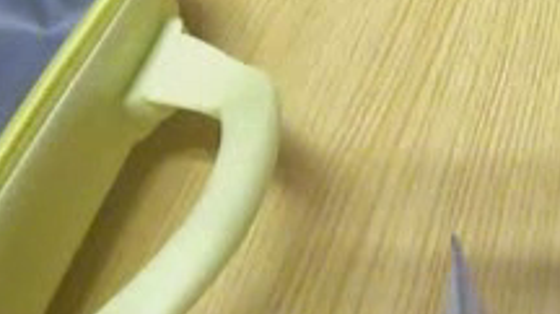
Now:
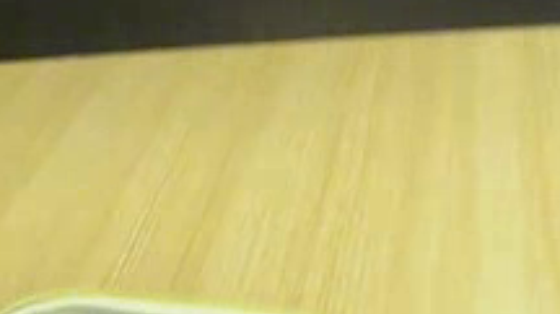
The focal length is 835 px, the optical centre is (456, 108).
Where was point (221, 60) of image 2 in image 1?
out of view
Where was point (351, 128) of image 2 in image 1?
out of view
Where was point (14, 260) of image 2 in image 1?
out of view
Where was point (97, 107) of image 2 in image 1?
out of view
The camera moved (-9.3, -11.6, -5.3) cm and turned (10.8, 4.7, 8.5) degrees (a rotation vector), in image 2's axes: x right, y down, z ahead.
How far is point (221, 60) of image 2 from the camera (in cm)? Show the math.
Match in image 1: out of view, so can't triangulate
Depth ≈ 64.6 cm
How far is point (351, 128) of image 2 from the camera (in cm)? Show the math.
Match in image 1: out of view, so can't triangulate
Depth ≈ 55.7 cm
